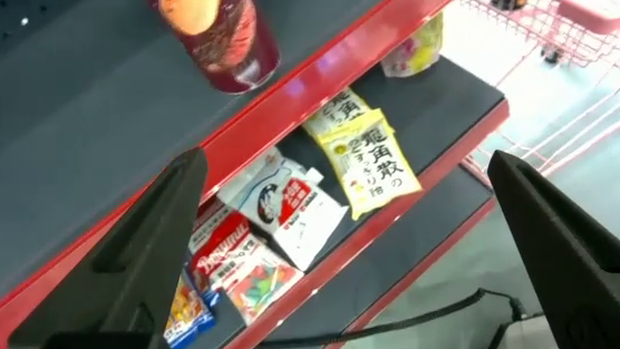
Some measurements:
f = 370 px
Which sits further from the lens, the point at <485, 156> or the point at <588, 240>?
The farther one is the point at <485, 156>.
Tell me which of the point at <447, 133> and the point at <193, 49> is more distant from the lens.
Looks like the point at <447, 133>.
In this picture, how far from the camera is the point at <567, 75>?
About 1.199 m.
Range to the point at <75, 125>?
Looks like 0.336 m.
